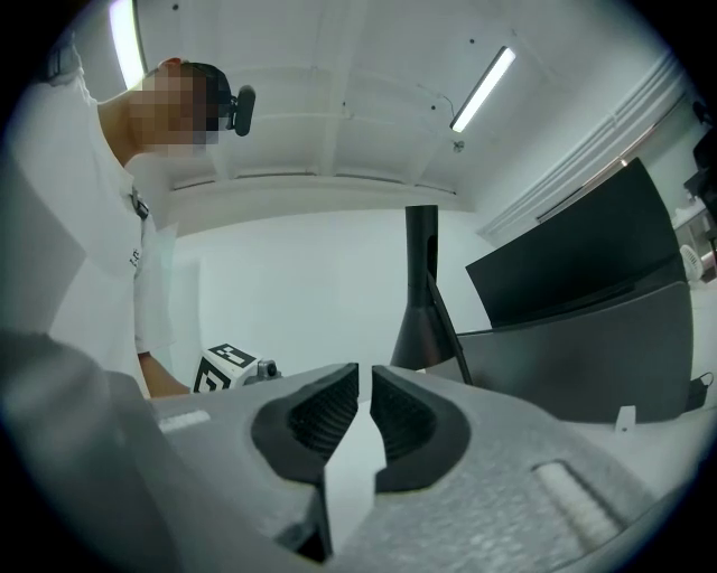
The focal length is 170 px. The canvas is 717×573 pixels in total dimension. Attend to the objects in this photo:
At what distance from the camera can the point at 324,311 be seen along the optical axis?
58.43 inches

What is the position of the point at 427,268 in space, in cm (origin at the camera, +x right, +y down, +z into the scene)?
(9.4, -2.1, 23.0)

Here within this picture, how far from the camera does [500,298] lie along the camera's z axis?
0.465 m

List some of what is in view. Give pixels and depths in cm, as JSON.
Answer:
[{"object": "lamp", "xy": [422, 325], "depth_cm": 23.8}]

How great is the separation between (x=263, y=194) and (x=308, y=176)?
0.680 metres

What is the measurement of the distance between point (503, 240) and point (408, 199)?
6.398 ft

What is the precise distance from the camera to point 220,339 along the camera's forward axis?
1.175 meters

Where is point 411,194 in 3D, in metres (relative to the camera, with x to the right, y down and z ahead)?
(0.869, -1.518, 2.631)

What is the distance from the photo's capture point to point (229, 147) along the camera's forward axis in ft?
4.966

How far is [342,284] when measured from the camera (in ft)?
5.279

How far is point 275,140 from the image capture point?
1.687 metres

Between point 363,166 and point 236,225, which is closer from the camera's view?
point 236,225

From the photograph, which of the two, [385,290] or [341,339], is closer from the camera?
[341,339]

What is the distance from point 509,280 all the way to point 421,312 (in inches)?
16.35

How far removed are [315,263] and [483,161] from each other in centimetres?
339.3

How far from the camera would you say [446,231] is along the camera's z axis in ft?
7.443

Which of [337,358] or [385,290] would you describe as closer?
[337,358]

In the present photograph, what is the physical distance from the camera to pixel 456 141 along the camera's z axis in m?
1.741
